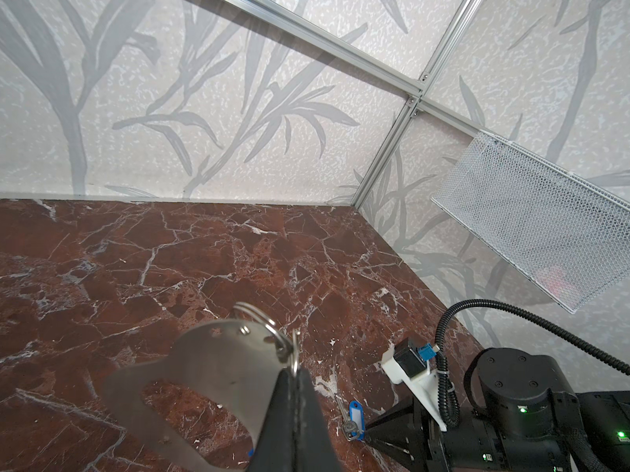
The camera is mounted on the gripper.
The distance between the lens and the table at pixel <41, 286> is 0.335m.
The distance between the lens and the surface at <392, 414> is 0.369m.
The depth of the surface at <491, 152> is 0.673m.
From the camera's viewpoint, the farther of the surface at <261, 166> and the surface at <155, 209> is the surface at <261, 166>.
The Euclidean distance from the table at pixel <41, 286> to the surface at <521, 72> measures 1.005m.
